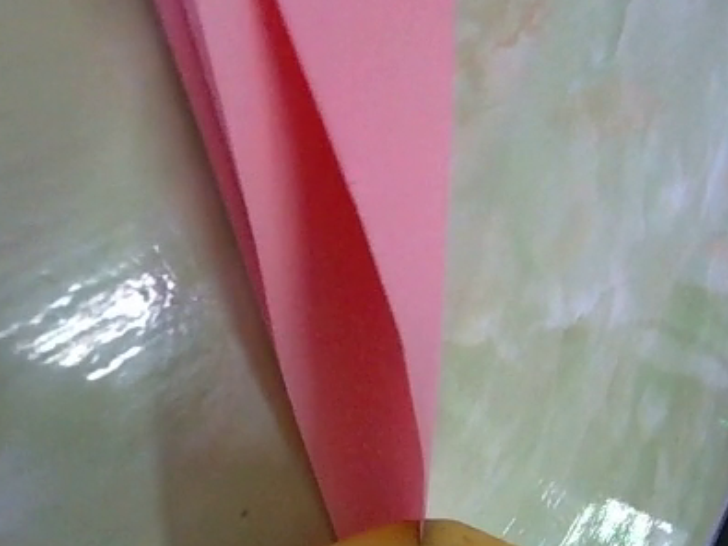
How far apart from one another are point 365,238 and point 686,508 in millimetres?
208

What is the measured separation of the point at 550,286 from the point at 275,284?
0.065 metres

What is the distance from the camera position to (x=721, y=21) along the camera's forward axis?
16.9 centimetres

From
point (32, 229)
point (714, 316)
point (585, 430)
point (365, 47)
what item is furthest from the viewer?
point (714, 316)

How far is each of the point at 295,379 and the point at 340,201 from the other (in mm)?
19

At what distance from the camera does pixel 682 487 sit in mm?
226

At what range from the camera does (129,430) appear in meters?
0.064

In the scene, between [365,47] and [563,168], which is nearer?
[365,47]

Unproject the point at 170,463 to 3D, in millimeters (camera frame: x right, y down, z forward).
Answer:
(-18, 18, 68)

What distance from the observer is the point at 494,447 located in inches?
4.63

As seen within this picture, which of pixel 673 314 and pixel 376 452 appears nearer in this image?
pixel 376 452

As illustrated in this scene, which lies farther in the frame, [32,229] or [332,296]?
[332,296]

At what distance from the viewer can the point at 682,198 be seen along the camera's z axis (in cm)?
17.1

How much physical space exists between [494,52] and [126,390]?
64 mm

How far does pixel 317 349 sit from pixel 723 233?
6.72 inches

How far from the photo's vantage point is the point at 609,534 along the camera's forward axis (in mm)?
174

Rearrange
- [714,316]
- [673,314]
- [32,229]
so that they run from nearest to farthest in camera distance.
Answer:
[32,229], [673,314], [714,316]

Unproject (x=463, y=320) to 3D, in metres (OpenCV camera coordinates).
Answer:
(0.014, 0.007, 0.102)

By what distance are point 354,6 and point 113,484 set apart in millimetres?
50

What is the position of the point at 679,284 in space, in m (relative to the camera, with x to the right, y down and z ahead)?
(0.081, 0.003, 0.181)

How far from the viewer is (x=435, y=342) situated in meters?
0.094

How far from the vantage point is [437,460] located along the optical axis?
0.104 metres

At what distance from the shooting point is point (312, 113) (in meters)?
0.070
